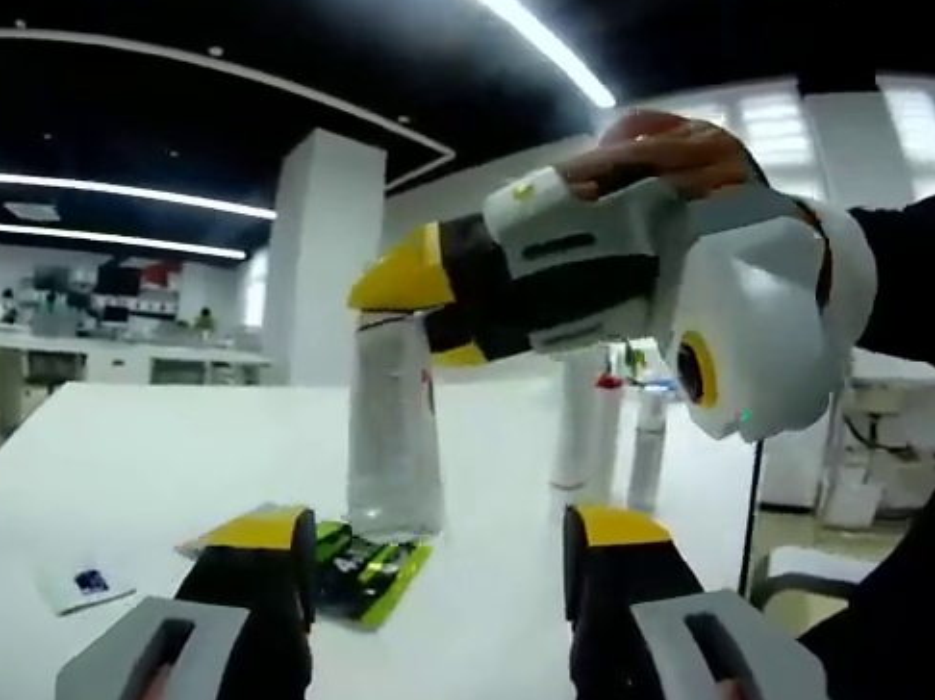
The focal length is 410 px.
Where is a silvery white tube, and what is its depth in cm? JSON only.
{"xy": [395, 493], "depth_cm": 12.5}
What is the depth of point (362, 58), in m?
2.359
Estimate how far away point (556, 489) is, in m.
0.333
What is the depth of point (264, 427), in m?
0.622
